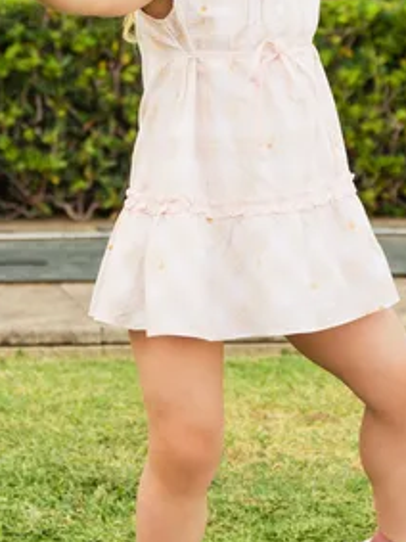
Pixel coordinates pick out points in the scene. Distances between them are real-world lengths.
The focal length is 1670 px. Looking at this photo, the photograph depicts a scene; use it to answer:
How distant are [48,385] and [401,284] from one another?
2.14 metres

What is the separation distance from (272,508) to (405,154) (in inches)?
234

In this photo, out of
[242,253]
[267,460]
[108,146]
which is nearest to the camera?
[242,253]

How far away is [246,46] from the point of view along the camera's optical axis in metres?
2.77

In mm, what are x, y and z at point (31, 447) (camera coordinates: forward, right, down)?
(4411, -449, 461)

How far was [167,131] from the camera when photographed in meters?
2.75

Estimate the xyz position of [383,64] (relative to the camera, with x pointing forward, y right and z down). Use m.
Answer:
(9.51, 1.04, -1.18)

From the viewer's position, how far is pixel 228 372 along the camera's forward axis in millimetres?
5375

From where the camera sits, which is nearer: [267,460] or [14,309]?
[267,460]

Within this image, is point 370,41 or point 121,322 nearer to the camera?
point 121,322

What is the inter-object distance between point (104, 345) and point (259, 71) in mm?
3117

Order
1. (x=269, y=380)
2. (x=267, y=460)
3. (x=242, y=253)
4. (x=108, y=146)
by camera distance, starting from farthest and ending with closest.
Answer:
(x=108, y=146) → (x=269, y=380) → (x=267, y=460) → (x=242, y=253)

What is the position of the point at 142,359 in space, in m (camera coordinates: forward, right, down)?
(2.76, -0.10, 0.14)

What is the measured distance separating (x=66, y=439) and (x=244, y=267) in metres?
1.87

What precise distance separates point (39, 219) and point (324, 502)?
570 cm

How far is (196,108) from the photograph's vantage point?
274 cm

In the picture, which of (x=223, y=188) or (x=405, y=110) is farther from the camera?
(x=405, y=110)

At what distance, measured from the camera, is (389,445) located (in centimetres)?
287

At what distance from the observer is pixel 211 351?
2.74m

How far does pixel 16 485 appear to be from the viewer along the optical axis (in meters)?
4.05

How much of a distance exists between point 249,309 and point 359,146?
22.6 ft

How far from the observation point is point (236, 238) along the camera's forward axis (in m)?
2.74

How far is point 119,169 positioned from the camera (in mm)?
9316
